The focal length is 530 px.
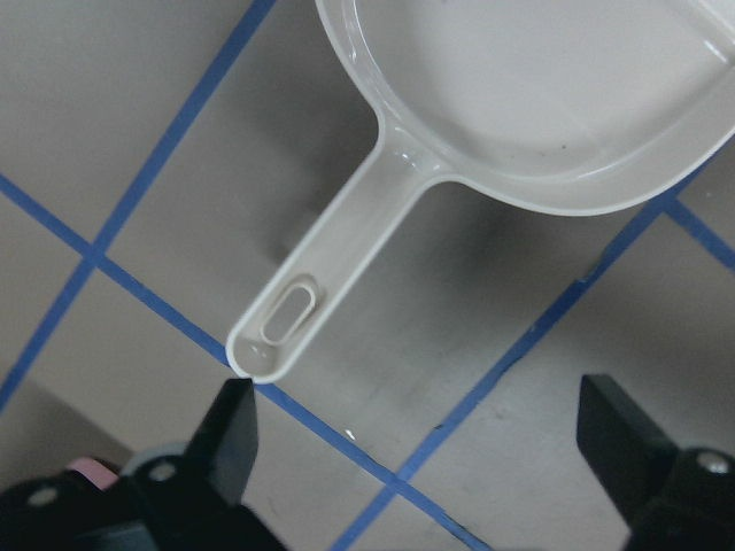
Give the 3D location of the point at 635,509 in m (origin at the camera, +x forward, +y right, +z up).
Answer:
(0.108, 0.054, -0.048)

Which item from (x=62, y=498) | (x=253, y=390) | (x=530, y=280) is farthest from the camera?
(x=530, y=280)

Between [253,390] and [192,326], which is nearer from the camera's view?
[253,390]

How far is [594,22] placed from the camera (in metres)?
0.281

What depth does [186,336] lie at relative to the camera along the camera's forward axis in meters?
0.337

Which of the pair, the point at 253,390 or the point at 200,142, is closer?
the point at 253,390

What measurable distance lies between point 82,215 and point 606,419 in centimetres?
32.6

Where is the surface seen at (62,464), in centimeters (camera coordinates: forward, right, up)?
(35.6, -20.9, -12.8)

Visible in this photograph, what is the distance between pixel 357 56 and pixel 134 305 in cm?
20.5

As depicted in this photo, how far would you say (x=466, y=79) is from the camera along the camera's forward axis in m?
0.291

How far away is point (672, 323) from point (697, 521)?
26.2 centimetres

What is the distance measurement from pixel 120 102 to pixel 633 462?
332mm

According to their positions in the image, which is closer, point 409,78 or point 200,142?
point 409,78

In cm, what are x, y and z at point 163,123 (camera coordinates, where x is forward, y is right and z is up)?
(32.5, -12.8, 9.3)

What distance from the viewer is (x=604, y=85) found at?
0.287 metres

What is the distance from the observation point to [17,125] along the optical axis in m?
0.329

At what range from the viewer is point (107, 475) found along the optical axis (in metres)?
0.332

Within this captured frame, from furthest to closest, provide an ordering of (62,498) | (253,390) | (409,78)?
(409,78)
(253,390)
(62,498)

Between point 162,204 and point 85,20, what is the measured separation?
0.118 m

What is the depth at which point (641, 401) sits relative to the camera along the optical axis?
12.78 inches

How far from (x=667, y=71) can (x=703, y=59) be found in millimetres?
19

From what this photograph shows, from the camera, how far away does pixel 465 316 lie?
1.066ft

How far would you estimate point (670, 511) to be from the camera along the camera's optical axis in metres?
0.089
